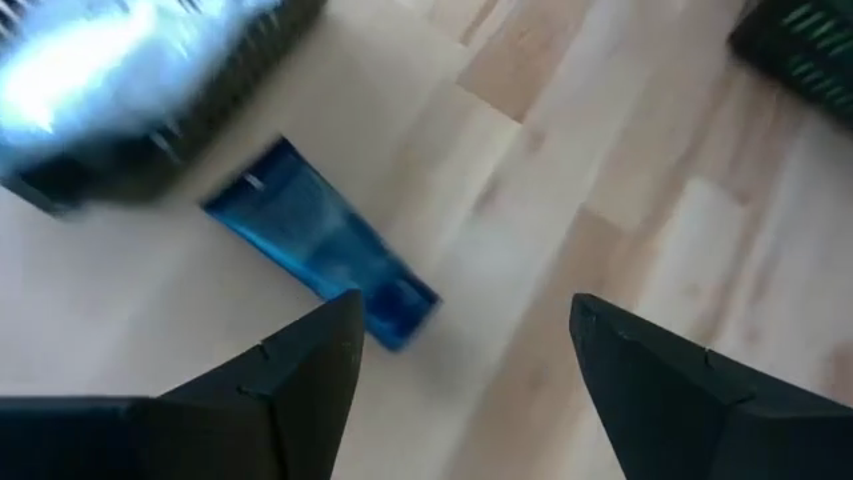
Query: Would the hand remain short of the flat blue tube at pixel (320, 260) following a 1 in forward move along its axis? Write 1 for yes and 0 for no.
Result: 1
